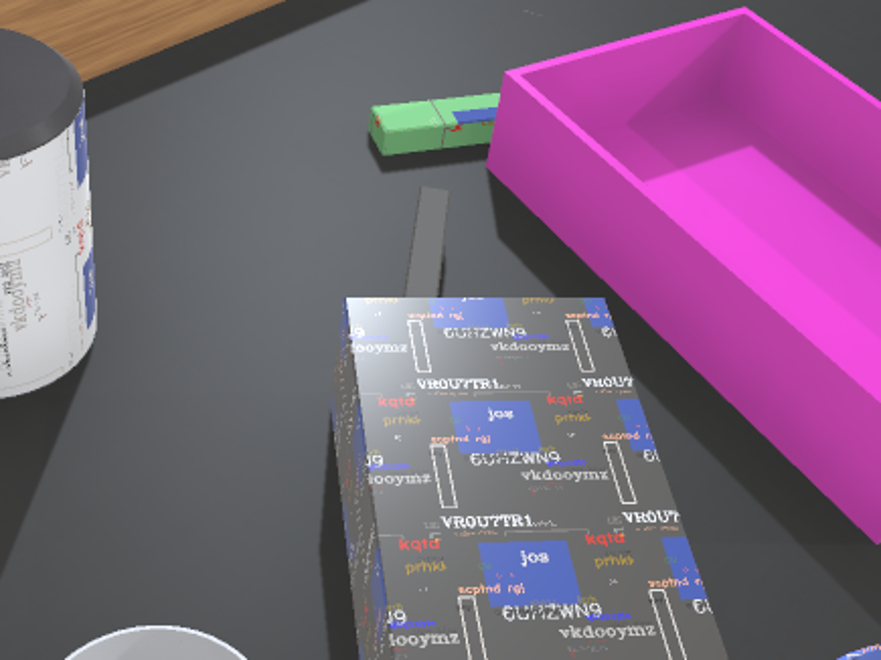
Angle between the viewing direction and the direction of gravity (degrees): 47
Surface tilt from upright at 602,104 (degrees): 0
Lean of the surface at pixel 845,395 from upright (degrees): 0
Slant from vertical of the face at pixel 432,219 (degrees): 90
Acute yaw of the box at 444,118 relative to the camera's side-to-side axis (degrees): 21
